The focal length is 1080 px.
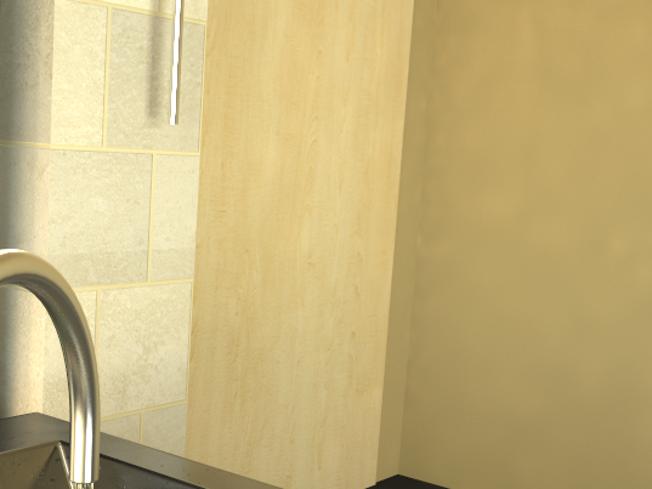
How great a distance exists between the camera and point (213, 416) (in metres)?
3.28

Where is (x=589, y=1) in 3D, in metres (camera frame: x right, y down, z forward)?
(0.89, -0.82, 3.73)

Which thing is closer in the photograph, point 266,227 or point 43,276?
point 43,276

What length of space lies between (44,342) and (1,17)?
71cm

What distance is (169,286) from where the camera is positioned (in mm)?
2593

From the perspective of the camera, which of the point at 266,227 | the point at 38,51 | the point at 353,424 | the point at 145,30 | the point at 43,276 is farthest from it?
the point at 353,424

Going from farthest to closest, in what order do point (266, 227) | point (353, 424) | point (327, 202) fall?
1. point (353, 424)
2. point (327, 202)
3. point (266, 227)

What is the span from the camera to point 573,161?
12.4 feet

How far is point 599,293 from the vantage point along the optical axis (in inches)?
147

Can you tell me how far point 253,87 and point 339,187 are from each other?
0.57 meters

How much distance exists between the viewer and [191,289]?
2657 millimetres

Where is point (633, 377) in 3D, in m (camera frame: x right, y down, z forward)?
(1.05, 0.46, 3.67)

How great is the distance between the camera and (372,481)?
4069 mm

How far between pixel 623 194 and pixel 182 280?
1.73m

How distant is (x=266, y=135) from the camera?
334 centimetres

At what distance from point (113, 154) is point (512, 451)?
7.07 feet

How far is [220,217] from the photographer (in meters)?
3.21

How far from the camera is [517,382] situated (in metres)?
3.92

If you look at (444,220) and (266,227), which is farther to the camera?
(444,220)

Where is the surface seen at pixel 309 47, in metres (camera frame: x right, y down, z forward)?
(-0.05, -0.62, 3.46)

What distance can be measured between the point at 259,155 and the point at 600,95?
4.02 ft

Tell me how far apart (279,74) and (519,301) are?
124 cm
